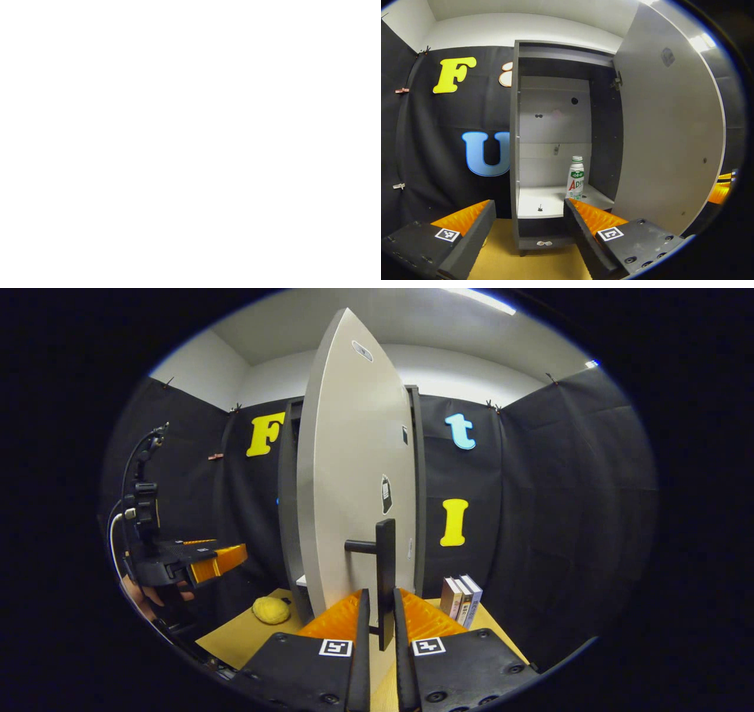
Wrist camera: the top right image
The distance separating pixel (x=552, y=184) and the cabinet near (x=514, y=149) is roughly thirty-nine centimetres.
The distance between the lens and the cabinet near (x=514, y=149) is thirty-four centimetres.
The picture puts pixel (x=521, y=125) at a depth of sixty centimetres.
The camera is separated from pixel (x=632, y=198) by thirty-seven centimetres.
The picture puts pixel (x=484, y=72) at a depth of sixty-eight centimetres.
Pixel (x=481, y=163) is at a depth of sixty-six centimetres.
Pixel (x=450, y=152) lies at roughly fifty-nine centimetres from the camera.
